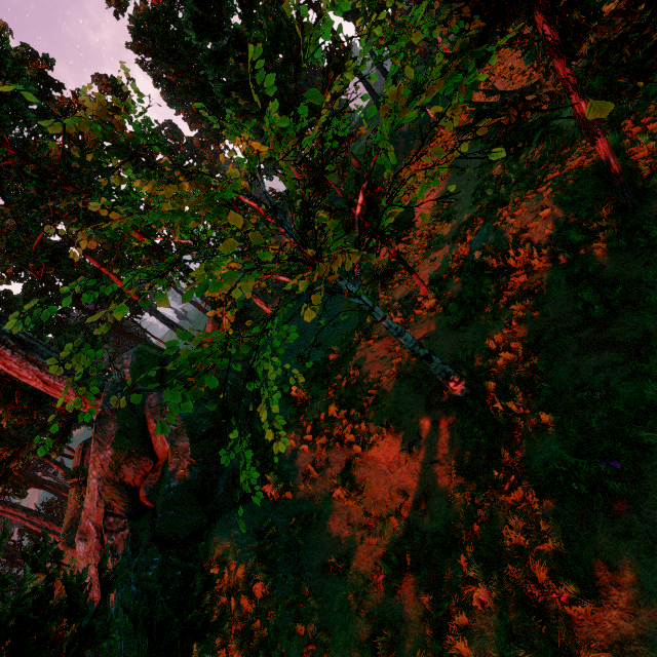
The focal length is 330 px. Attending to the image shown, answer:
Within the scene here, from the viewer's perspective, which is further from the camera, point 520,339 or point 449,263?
point 449,263

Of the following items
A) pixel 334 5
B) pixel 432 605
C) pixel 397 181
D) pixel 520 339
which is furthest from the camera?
pixel 397 181

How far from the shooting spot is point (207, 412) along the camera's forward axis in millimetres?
10031

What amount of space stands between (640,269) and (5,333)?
18.2 metres

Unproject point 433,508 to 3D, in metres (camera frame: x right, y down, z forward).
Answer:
(1.89, 3.23, 5.89)

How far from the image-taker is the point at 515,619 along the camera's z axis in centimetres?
374

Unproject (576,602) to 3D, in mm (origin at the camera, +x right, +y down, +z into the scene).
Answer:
(2523, 2785, 3344)

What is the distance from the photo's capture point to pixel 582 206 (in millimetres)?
6672

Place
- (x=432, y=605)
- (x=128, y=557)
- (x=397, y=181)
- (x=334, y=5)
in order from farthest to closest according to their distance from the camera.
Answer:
(x=397, y=181), (x=128, y=557), (x=432, y=605), (x=334, y=5)

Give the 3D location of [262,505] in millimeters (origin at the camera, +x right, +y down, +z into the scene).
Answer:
(-1672, 4473, 8297)

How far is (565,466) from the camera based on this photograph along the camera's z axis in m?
4.14

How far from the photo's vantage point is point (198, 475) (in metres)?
8.55

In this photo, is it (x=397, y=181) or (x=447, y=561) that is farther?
(x=397, y=181)

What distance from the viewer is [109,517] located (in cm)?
875

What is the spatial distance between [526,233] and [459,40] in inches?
225

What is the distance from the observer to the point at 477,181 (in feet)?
51.4

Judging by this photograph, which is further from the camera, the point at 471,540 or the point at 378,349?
the point at 378,349

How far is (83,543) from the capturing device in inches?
348

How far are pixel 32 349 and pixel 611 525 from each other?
1687cm

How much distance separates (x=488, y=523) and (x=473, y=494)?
1.76 ft

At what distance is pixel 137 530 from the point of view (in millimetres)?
8297

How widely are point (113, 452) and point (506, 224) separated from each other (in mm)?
12332

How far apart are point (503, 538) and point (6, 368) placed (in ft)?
53.9
